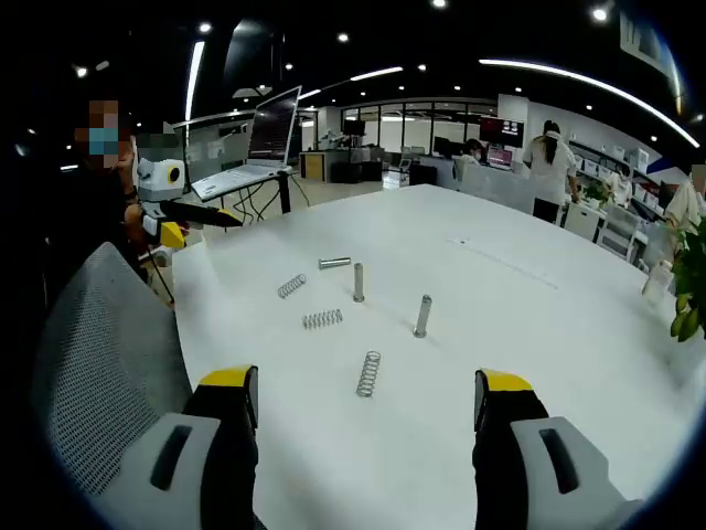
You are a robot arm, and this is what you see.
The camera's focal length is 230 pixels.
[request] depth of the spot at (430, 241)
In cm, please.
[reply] It's about 52.5 centimeters away.
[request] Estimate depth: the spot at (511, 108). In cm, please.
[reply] Maybe 360.6 centimeters.
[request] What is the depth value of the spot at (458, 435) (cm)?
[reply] That's 16.4 centimeters.
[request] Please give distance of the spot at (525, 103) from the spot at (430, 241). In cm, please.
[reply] They're about 580.3 centimeters apart.
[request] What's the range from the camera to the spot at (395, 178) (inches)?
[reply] Its depth is about 207.5 inches.
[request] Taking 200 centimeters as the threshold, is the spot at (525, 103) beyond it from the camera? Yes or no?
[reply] yes
